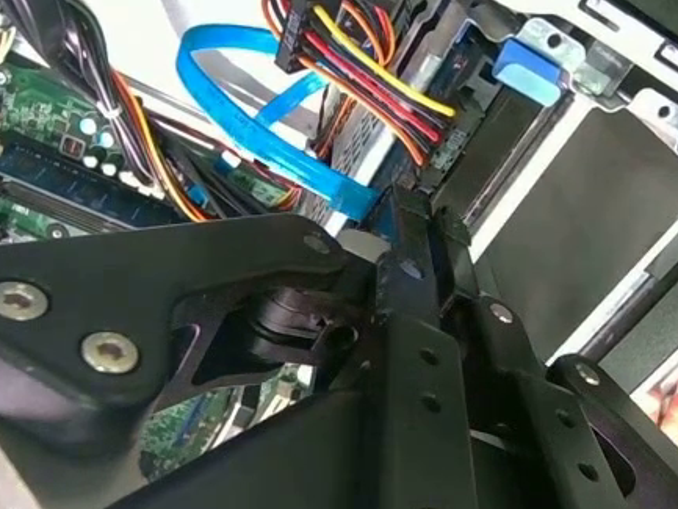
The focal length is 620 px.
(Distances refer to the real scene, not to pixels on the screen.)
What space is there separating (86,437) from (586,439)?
0.225 feet

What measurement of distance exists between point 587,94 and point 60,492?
14.5cm

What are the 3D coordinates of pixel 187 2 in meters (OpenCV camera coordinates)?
(-0.071, -0.118, 0.295)

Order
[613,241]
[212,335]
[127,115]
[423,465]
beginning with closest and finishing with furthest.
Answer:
[423,465] → [212,335] → [613,241] → [127,115]

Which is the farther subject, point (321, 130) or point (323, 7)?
point (321, 130)

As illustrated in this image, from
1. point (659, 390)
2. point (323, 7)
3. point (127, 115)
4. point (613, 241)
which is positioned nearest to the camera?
point (323, 7)

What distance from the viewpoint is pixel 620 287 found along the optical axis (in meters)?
0.174

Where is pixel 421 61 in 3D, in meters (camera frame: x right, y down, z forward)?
(0.022, -0.052, 0.166)

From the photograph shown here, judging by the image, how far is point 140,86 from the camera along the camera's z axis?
0.315 meters

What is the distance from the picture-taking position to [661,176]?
199 mm

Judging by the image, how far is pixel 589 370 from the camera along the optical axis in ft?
0.400

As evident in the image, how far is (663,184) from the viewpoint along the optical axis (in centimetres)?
19.7

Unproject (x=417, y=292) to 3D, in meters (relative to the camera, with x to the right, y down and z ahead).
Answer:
(0.015, 0.007, 0.117)

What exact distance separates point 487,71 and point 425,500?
0.119 m

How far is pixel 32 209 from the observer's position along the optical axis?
0.328 metres

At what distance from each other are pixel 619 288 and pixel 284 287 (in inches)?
4.39

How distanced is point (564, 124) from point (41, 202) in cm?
25.4

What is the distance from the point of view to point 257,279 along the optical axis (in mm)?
102

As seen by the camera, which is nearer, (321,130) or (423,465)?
(423,465)

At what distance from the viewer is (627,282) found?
0.566ft

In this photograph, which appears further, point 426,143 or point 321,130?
point 321,130

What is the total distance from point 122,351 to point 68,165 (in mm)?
267

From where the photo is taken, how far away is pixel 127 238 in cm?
9.4
